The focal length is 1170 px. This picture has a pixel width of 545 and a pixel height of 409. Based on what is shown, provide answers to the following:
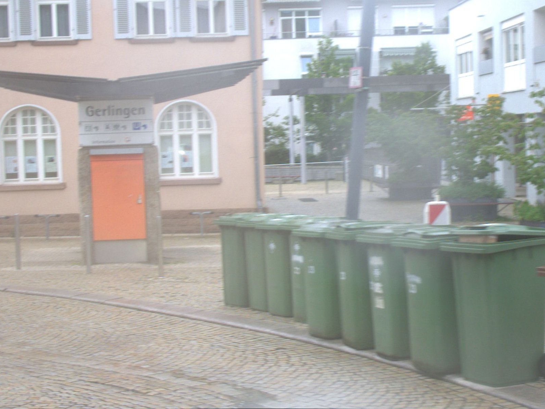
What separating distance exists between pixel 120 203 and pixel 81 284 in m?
3.20

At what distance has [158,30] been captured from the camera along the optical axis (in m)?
30.3

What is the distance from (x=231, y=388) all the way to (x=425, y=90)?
62.2 meters

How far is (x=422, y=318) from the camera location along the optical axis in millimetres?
8693

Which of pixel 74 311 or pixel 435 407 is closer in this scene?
pixel 435 407

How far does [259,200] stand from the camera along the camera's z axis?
99.7 feet

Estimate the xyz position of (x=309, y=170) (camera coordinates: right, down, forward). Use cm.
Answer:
(219, -200, 6987)

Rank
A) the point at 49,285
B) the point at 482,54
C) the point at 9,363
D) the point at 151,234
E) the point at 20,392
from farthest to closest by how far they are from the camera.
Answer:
the point at 482,54
the point at 151,234
the point at 49,285
the point at 9,363
the point at 20,392

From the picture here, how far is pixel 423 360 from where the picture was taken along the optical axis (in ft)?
28.7

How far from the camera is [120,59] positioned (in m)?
29.9

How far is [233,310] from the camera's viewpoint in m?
13.7

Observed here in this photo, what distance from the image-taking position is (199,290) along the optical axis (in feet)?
52.5

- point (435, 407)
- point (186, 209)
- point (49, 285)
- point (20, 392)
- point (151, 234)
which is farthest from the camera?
point (186, 209)

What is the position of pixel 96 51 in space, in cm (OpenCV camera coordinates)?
(-451, -389, 2983)

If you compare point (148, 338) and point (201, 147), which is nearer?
point (148, 338)

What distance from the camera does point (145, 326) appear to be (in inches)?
507

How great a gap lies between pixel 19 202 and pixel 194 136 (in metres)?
4.81

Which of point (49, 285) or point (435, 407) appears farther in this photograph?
point (49, 285)

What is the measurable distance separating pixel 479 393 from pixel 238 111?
2241 centimetres

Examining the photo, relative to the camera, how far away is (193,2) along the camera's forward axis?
29.9 metres

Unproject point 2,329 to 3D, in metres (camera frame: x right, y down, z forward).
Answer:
(-3.12, 1.44, 13.46)

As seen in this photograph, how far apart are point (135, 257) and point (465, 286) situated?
40.9ft

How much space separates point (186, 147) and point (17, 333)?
17507 millimetres
